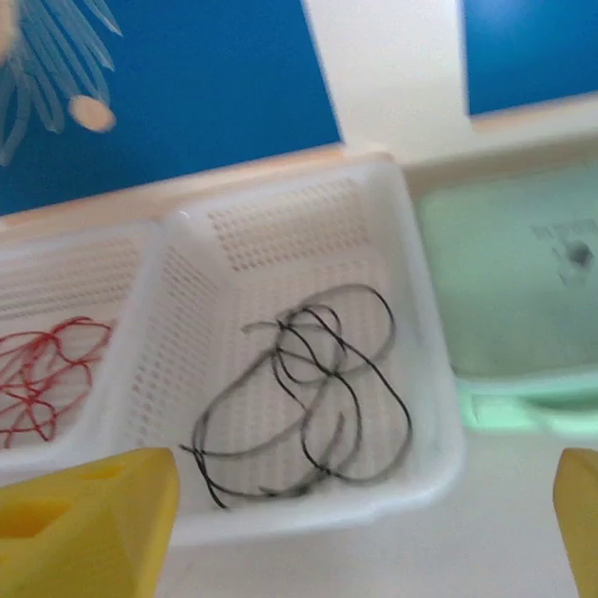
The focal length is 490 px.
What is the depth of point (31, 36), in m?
0.410
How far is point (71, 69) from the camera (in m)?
0.432
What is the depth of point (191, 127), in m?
0.479
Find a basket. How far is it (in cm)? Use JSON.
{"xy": [244, 254], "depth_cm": 56.3}
